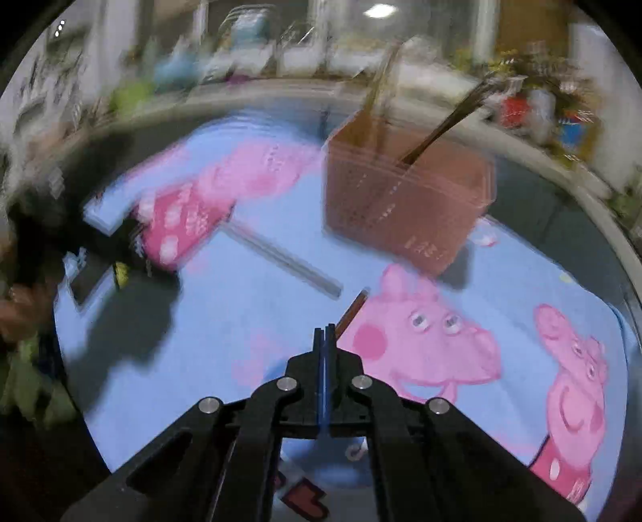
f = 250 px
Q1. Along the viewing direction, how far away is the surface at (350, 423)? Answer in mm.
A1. ~66 mm

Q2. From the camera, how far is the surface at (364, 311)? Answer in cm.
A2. ~23.4 cm

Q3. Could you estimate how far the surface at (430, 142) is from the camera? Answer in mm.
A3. ~212 mm

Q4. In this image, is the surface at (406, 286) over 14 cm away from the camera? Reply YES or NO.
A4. YES

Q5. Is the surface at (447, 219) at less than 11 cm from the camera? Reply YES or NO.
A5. NO

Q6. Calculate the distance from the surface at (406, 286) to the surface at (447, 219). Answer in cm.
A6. ~8.6 cm

